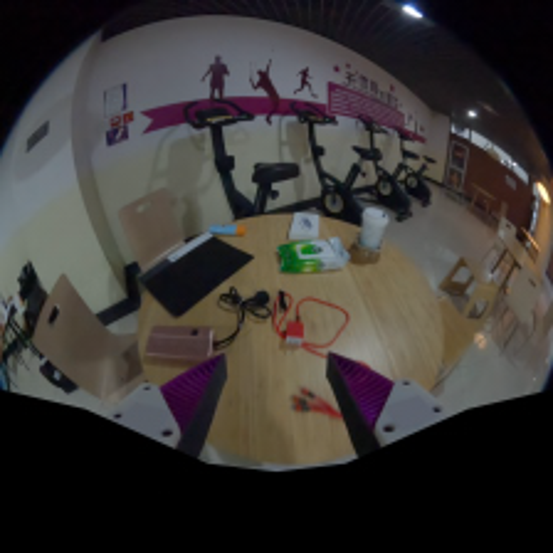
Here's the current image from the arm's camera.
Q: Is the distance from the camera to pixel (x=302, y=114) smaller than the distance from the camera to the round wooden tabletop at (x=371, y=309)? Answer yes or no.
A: No.
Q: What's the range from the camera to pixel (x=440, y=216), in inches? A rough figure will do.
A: 128 inches.
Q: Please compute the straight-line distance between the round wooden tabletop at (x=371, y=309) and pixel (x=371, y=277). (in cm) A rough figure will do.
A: 13 centimeters.
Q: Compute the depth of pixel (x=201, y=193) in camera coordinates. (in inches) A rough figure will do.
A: 76 inches.
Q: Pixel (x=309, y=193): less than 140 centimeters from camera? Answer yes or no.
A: No.
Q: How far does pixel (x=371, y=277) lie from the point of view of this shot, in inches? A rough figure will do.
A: 24 inches.
